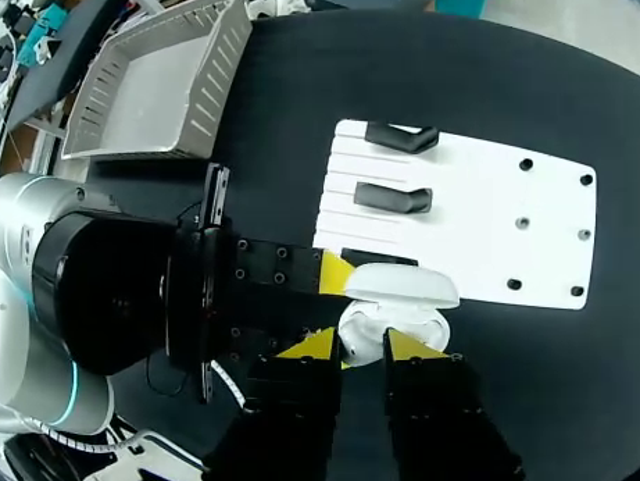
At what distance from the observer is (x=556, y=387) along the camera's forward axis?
0.22m

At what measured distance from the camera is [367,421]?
27.5cm

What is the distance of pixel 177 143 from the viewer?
26.5cm

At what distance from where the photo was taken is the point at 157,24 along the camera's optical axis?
33.0 centimetres

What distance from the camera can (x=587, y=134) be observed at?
0.22 meters

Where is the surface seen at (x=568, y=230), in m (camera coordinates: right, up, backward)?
(0.249, 0.006, -0.218)

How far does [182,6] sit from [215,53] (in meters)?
0.15

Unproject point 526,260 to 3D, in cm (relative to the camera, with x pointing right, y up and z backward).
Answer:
(19.7, -2.3, -23.1)

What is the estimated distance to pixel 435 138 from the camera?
0.23 meters

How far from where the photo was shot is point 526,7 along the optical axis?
2.816 ft

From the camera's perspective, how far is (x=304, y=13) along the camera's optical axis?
32.2 cm

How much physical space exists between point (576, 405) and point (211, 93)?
58.4 centimetres

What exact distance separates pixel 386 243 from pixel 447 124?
141 millimetres

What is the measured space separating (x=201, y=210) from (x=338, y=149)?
7.15 inches

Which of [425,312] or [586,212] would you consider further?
[586,212]

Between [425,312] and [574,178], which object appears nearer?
[425,312]

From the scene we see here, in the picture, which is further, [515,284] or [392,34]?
[392,34]

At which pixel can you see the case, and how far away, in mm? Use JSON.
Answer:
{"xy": [399, 289], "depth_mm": 112}
